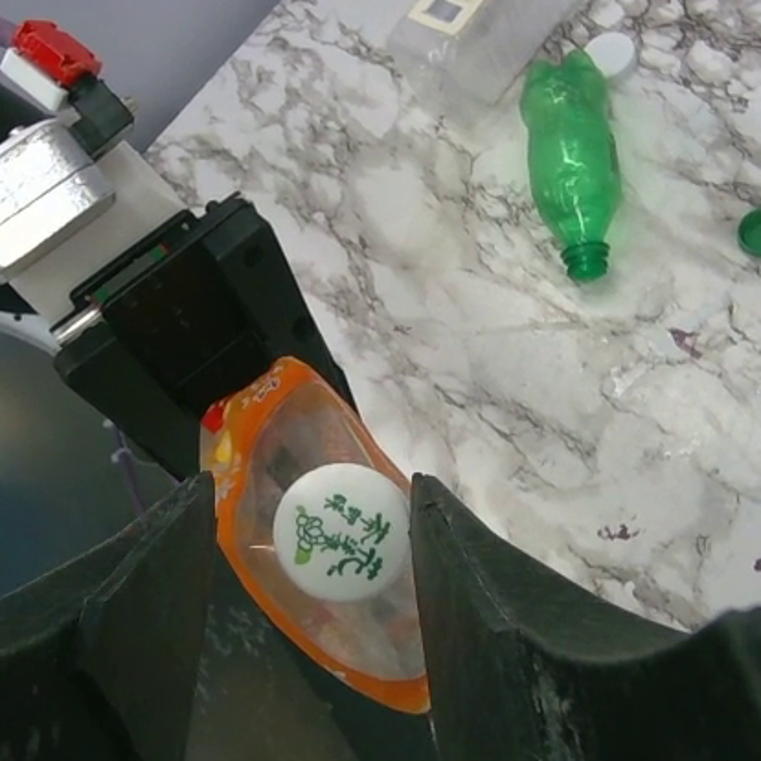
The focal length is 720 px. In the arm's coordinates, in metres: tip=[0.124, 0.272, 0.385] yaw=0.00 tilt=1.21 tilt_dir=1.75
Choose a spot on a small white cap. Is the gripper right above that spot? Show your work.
Small white cap: pixel (342, 519)
Where the gripper would land: (582, 578)
Offset right in the picture ≈ 0.007 m, ignoring height (the point only appears left of the landing spot because of the viewpoint)
Offset up in the picture ≈ -0.006 m, ignoring height (the point only appears above the landing spot because of the viewpoint)
Picture right, in the arm's axes = (cos(yaw), sin(yaw)) = (cos(0.00), sin(0.00)) = (1.000, 0.000)
Picture up, in the arm's axes = (-sin(yaw), cos(yaw)) = (0.000, 1.000)
Move = offset right × picture right + offset up × picture up = 0.007 × (1.000, 0.000) + (-0.006) × (0.000, 1.000) = (0.007, -0.006) m
Goal = tip + move = (0.124, 0.272) + (0.007, -0.006) = (0.131, 0.266) m
Length of the move = √(0.007² + (-0.006)²) = 0.009 m
Lined up (within 0.02 m)? 0.009 < 0.02, so yes
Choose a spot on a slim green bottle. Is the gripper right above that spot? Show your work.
Slim green bottle: pixel (576, 179)
Where the gripper would land: (582, 578)
Offset right in the picture ≈ 0.033 m
Offset up in the picture ≈ 0.256 m
Picture right, in the arm's axes = (cos(yaw), sin(yaw)) = (cos(0.00), sin(0.00)) = (1.000, 0.000)
Picture up, in the arm's axes = (-sin(yaw), cos(yaw)) = (0.000, 1.000)
Move = offset right × picture right + offset up × picture up = 0.033 × (1.000, 0.000) + 0.256 × (0.000, 1.000) = (0.033, 0.256) m
Goal = tip + move = (0.124, 0.272) + (0.033, 0.256) = (0.157, 0.528) m
Length of the move = √(0.033² + 0.256²) = 0.258 m
Lined up (within 0.02 m)? 0.258 ≥ 0.02, so no
